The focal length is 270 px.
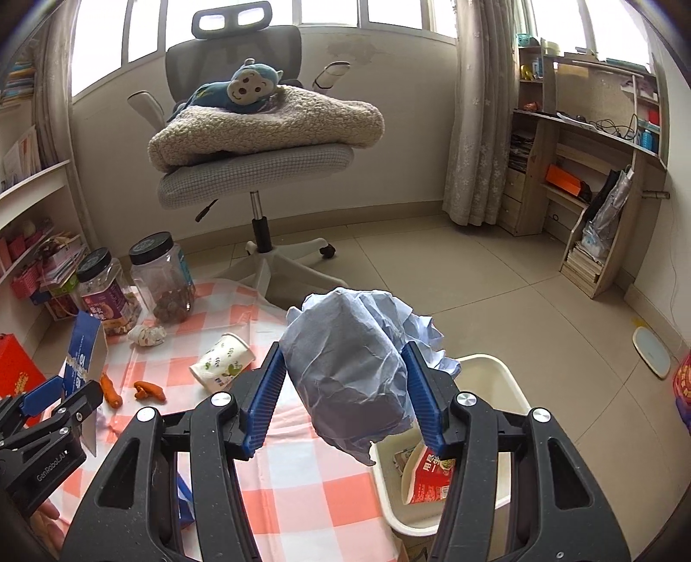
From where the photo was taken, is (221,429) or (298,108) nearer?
(221,429)

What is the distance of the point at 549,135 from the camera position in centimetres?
95.4

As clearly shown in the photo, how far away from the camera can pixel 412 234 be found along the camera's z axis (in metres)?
1.292

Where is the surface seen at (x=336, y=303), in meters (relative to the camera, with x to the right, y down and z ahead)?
(-0.003, 0.007, 0.089)

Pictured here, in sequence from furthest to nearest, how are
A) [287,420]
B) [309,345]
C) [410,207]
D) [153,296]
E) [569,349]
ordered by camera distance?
[410,207]
[569,349]
[153,296]
[287,420]
[309,345]

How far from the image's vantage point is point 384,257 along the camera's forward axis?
3.665 ft

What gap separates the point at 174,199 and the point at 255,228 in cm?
38.3

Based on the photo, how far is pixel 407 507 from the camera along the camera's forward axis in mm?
360

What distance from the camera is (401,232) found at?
1.308m

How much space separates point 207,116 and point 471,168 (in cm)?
113.7

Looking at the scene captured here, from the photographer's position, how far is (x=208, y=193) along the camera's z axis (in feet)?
1.480

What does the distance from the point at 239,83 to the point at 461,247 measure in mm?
1115

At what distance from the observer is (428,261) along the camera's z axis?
1.082m

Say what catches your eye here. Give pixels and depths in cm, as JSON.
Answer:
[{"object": "white trash bin", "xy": [497, 368], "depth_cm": 34.0}, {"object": "paper cup", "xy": [223, 359], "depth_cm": 31.4}, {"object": "red packet", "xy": [428, 476], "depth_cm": 37.1}]

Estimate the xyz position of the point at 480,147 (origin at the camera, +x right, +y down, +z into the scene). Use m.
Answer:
(0.641, -0.646, 1.032)

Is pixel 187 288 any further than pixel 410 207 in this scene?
No

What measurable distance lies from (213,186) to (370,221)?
1.069 meters

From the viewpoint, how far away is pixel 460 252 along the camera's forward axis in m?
1.143
